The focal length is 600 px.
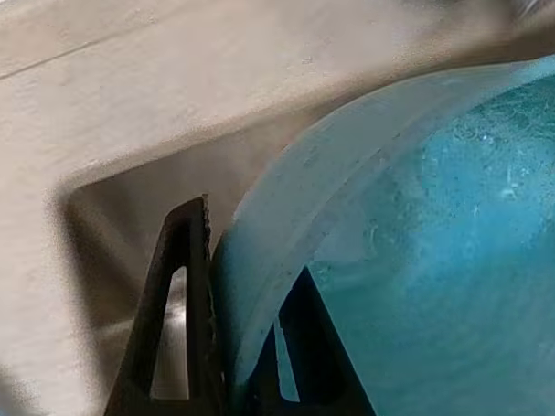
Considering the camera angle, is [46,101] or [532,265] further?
[46,101]

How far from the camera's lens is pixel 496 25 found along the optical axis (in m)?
0.387

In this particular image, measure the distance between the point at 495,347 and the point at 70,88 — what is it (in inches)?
11.93

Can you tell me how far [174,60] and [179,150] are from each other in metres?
0.069

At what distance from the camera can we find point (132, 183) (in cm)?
33.6

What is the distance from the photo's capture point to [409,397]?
6.07 inches

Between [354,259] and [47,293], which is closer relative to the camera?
[354,259]

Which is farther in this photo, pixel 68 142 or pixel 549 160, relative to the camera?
pixel 68 142

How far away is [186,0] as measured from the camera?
382mm

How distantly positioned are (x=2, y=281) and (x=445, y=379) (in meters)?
0.241

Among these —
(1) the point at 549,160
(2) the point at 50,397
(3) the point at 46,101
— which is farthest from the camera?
(3) the point at 46,101

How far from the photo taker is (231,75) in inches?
14.68

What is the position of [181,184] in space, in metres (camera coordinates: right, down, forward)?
(-0.055, -0.014, 0.335)

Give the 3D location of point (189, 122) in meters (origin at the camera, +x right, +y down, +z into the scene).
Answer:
(-0.053, -0.052, 0.356)

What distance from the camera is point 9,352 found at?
0.281m

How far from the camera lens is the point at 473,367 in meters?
0.156

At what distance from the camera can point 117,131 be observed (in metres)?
0.353

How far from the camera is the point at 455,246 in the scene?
0.158 meters

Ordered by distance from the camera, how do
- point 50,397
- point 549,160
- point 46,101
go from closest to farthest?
point 549,160, point 50,397, point 46,101

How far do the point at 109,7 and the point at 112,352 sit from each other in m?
0.215

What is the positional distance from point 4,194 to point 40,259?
5.2 cm

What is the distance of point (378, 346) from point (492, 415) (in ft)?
0.099

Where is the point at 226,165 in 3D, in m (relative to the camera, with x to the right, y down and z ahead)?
(-0.030, -0.024, 0.339)
